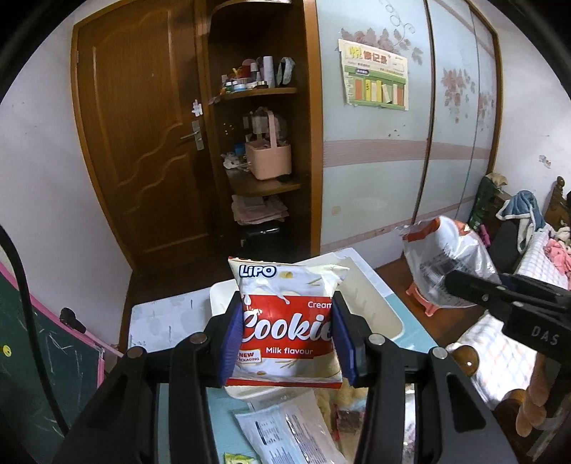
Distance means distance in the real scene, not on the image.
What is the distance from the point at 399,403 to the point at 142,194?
1.586 meters

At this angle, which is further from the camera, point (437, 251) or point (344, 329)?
point (437, 251)

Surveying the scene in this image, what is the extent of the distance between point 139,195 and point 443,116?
6.638ft

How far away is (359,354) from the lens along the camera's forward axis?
7.1 cm

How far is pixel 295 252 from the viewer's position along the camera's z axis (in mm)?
1302

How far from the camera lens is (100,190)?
3.493 feet

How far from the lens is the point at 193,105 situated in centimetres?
104.7

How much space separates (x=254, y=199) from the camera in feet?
4.343

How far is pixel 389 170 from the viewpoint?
101.0cm

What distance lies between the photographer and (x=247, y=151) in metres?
1.061

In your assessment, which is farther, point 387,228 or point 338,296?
point 387,228

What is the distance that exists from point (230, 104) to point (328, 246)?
102.2cm

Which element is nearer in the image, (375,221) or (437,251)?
(437,251)

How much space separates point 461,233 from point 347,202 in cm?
94.3

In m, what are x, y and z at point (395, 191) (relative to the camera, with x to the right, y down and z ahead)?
(0.632, -0.284, 1.107)

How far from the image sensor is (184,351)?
66mm

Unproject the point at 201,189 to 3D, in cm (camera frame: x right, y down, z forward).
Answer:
(-55.2, -35.2, 137.6)

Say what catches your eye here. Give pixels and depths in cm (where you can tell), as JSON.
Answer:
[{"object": "white tray", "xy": [371, 296], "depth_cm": 41.3}, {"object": "checked cover", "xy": [507, 357]}, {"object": "green chalkboard", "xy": [46, 357]}]
